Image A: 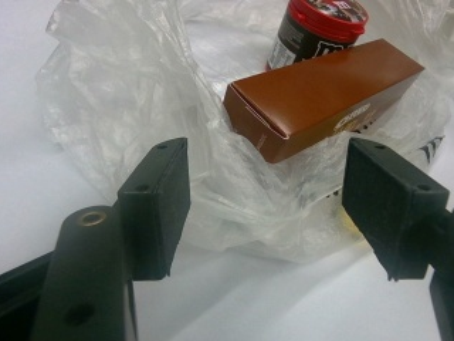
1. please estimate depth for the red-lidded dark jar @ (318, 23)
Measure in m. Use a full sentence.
The red-lidded dark jar @ (318, 23) is at a depth of 0.226 metres.
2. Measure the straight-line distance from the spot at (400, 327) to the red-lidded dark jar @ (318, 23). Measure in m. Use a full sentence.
The distance of the spot at (400, 327) from the red-lidded dark jar @ (318, 23) is about 0.208 metres.
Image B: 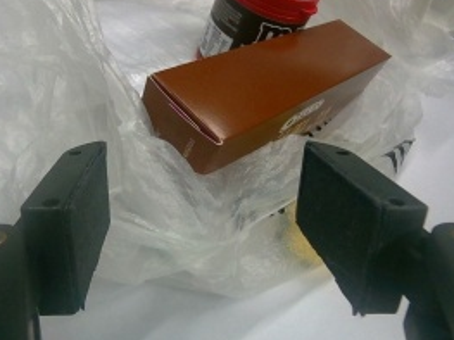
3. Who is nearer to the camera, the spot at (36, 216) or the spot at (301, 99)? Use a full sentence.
In this photo, of the spot at (36, 216) and the spot at (301, 99), the one closer to the camera is the spot at (36, 216).
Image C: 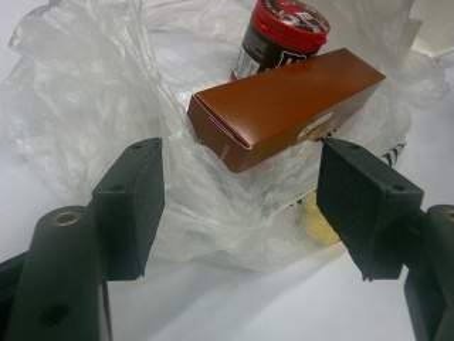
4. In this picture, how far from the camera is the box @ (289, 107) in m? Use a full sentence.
From the viewpoint of this photo, the box @ (289, 107) is 0.195 metres away.
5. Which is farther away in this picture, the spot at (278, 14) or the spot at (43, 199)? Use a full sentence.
Of the pair the spot at (278, 14) and the spot at (43, 199), the one farther out is the spot at (278, 14).
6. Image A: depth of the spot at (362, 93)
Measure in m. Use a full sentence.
The z-distance from the camera to the spot at (362, 93) is 0.201 metres.
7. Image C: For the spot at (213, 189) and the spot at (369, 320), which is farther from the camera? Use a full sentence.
When the spot at (213, 189) and the spot at (369, 320) are compared by camera distance, the farther is the spot at (369, 320).
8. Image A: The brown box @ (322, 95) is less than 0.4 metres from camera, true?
Yes
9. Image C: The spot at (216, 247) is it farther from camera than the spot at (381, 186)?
Yes
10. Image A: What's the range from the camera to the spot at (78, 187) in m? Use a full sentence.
The spot at (78, 187) is at a depth of 0.176 metres.
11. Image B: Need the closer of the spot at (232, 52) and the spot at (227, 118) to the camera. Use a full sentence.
Of the spot at (227, 118) and the spot at (232, 52), the one nearer the lens is the spot at (227, 118).
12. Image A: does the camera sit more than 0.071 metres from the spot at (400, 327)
Yes
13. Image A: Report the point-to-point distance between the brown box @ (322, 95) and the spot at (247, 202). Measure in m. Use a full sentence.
The 3D distance between the brown box @ (322, 95) and the spot at (247, 202) comes to 0.091 metres.
